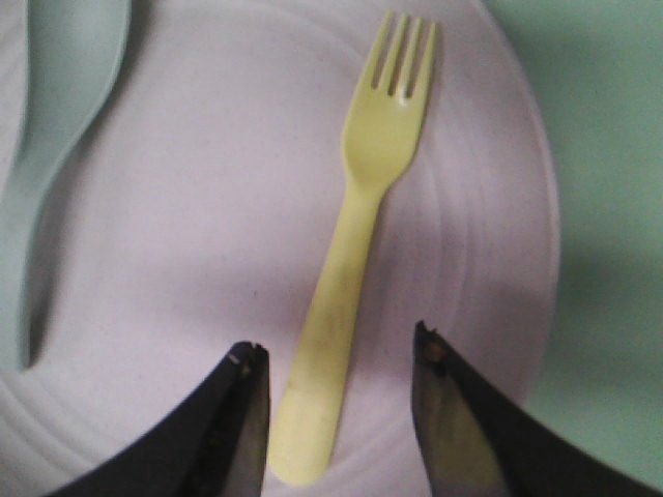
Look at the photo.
[request] Is pixel x=259, y=225 in front of pixel x=544, y=457, as seen from the camera? True or false?
[reply] false
[request] In this picture, how far from the camera is pixel x=172, y=350 (inches)?
[reply] around 7.2 inches
[request] Report the point-to-point distance between pixel x=172, y=350 and pixel x=557, y=433. [inches]
[reply] around 5.6 inches
[request] How far does pixel x=557, y=433 lie from the point of view of this shot (inches)?
[reply] around 7.3 inches
